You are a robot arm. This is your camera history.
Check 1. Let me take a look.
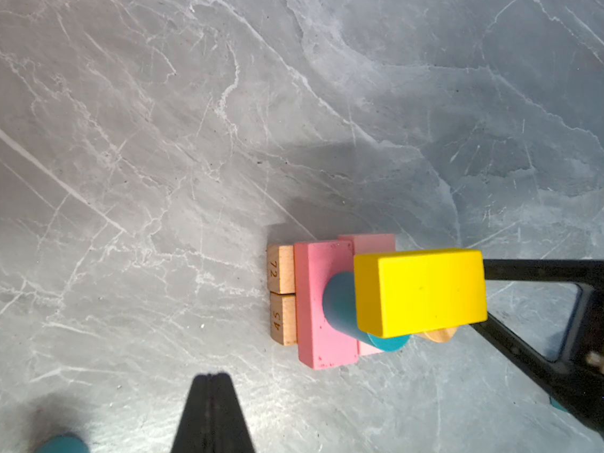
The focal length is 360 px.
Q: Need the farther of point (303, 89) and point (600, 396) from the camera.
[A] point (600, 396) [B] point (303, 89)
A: B
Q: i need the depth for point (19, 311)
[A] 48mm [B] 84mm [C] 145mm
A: C
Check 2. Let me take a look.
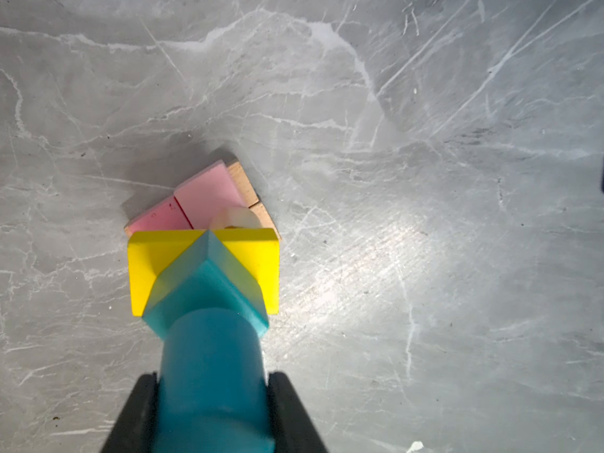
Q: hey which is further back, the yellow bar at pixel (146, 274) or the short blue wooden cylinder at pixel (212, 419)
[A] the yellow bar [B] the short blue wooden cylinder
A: A
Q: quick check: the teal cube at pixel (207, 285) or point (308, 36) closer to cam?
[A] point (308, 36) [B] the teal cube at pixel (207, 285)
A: B
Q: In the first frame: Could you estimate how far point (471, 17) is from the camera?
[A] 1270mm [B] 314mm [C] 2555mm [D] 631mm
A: B
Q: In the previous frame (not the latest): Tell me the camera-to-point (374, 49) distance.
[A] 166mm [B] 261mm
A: B
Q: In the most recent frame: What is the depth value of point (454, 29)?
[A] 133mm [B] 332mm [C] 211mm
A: C
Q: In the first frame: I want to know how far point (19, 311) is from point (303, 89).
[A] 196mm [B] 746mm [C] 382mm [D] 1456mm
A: A
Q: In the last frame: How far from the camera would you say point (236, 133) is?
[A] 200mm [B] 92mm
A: A
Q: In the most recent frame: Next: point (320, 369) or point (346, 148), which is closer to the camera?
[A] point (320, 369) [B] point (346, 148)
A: B
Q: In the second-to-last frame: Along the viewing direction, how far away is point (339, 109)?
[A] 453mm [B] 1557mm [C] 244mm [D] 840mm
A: C
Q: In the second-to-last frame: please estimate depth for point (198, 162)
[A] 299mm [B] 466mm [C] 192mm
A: C
